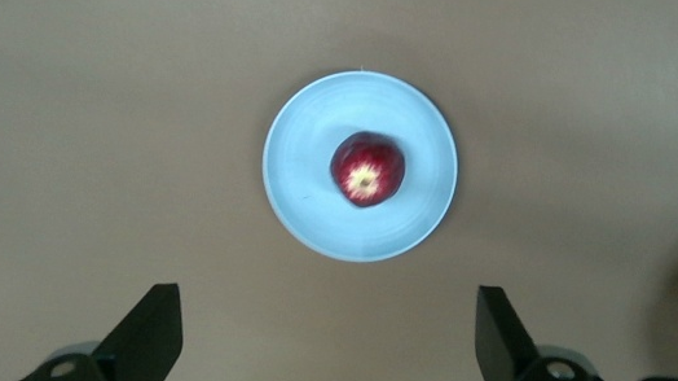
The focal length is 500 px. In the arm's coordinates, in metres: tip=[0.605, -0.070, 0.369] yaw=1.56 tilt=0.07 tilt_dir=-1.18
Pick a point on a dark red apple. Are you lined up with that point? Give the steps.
Dark red apple: pixel (369, 162)
Where the gripper would land: (370, 156)
Offset right in the picture ≈ -0.002 m
Offset up in the picture ≈ -0.005 m
Picture right, in the arm's axes = (cos(yaw), sin(yaw)) = (cos(1.56), sin(1.56)) = (0.011, 1.000)
Picture up, in the arm's axes = (-sin(yaw), cos(yaw)) = (-1.000, 0.011)
Move = offset right * picture right + offset up * picture up = -0.002 * (0.011, 1.000) + (-0.005) * (-1.000, 0.011) = (0.005, -0.002) m
Target = tip + move = (0.605, -0.070) + (0.005, -0.002) = (0.610, -0.072) m
Length of the move = sqrt(0.005^2 + (-0.002)^2) = 0.005 m
Lined up (within 0.02 m)? 0.005 < 0.02, so yes
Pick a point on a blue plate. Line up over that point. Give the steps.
Blue plate: pixel (343, 104)
Where the gripper would land: (370, 156)
Offset right in the picture ≈ -0.031 m
Offset up in the picture ≈ 0.043 m
Picture right, in the arm's axes = (cos(yaw), sin(yaw)) = (cos(1.56), sin(1.56)) = (0.011, 1.000)
Picture up, in the arm's axes = (-sin(yaw), cos(yaw)) = (-1.000, 0.011)
Move = offset right * picture right + offset up * picture up = -0.031 * (0.011, 1.000) + 0.043 * (-1.000, 0.011) = (-0.043, -0.031) m
Target = tip + move = (0.605, -0.070) + (-0.043, -0.031) = (0.562, -0.101) m
Length of the move = sqrt((-0.043)^2 + (-0.031)^2) = 0.053 m
Lined up already (within 0.02 m)? 0.053 >= 0.02, so no
